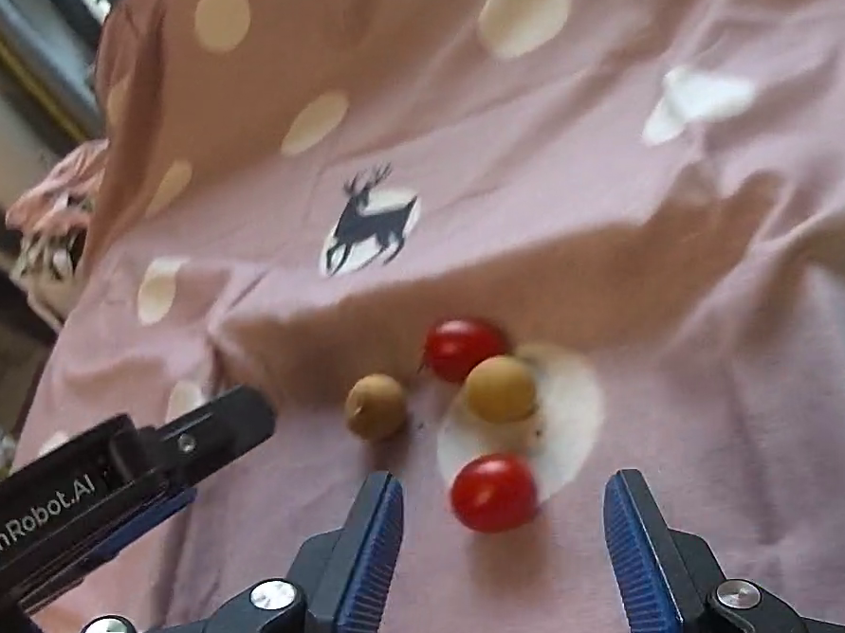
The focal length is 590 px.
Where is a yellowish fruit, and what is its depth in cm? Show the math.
Pixel: (498, 388)
Edges: (465, 395), (536, 383)
Size in the image = sqrt((536 - 465)^2 + (395 - 383)^2) = 72 px
Real size ≈ 2.7 cm
Depth = focal length * real size / size in the image = 590 * 2.7 / 72 = 22.1 cm
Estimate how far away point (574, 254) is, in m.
0.223
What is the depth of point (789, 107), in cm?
24.2
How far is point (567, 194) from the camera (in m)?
0.266
